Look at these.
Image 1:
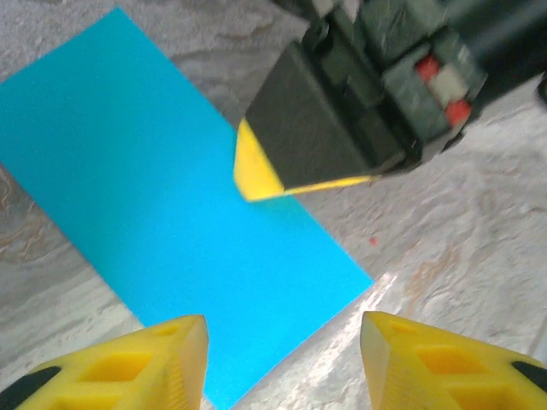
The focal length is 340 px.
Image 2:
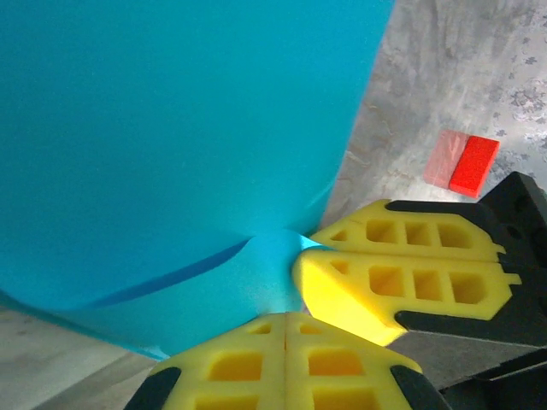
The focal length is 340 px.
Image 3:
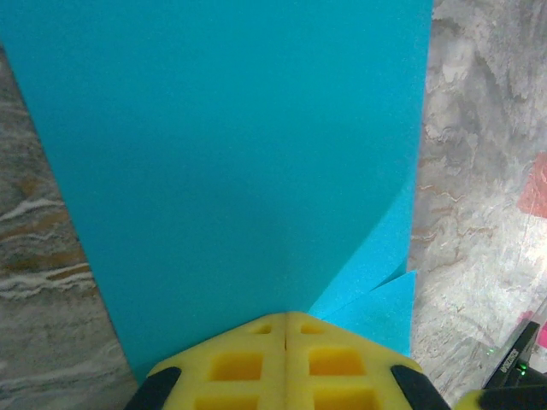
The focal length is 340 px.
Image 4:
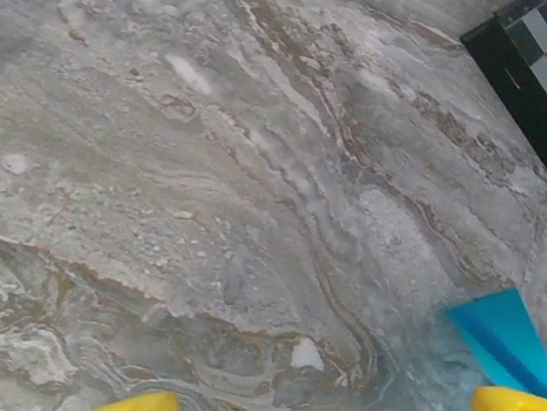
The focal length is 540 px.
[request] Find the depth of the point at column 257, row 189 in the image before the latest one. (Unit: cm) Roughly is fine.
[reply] Estimated at 7 cm.
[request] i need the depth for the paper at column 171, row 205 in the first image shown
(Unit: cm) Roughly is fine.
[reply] 17 cm, roughly.
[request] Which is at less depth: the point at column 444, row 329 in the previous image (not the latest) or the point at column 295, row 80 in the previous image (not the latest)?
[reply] the point at column 295, row 80 in the previous image (not the latest)
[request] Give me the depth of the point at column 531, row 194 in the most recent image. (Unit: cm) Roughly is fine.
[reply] I'd say 47 cm.
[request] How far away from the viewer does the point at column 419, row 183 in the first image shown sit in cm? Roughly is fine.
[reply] 22 cm from the camera.
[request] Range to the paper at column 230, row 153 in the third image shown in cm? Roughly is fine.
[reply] That's 7 cm.
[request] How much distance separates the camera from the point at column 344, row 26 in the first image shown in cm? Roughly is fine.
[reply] I'd estimate 12 cm.
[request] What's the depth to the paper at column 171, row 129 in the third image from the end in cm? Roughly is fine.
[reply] I'd say 6 cm.
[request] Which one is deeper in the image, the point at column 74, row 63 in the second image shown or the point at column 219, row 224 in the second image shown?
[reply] That would be the point at column 219, row 224 in the second image shown.
